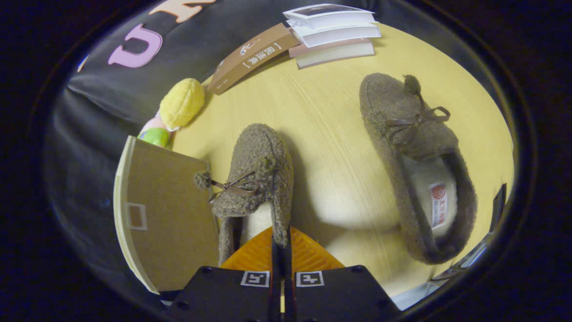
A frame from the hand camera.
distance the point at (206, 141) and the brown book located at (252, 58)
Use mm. 247 mm
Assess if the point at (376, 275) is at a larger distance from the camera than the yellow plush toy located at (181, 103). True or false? False
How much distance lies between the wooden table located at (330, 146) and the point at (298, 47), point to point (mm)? 261 mm
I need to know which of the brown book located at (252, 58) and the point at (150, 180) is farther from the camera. The brown book located at (252, 58)
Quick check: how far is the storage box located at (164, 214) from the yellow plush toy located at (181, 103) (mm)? 333 mm
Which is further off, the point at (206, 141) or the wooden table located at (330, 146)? The point at (206, 141)
